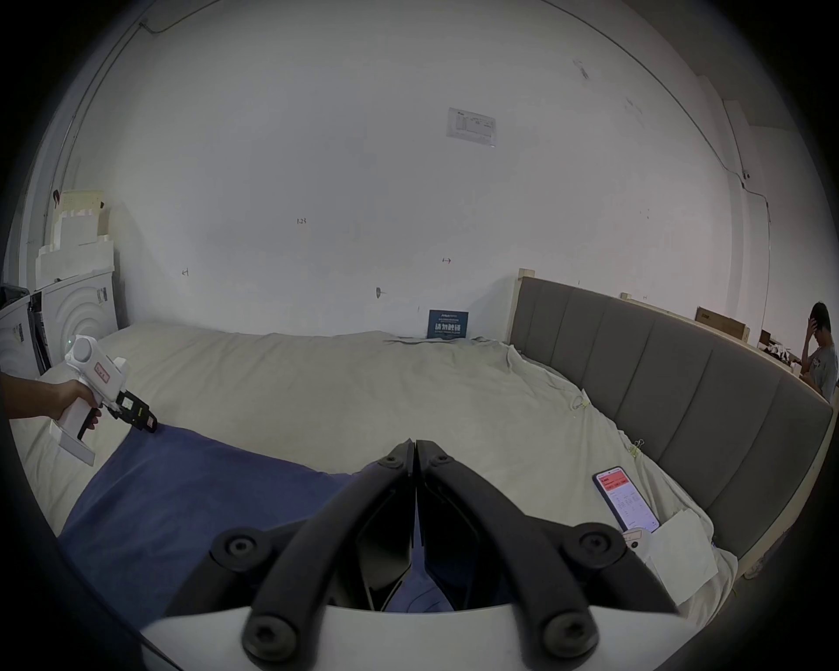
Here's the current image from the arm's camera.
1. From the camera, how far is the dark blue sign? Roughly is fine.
roughly 1084mm
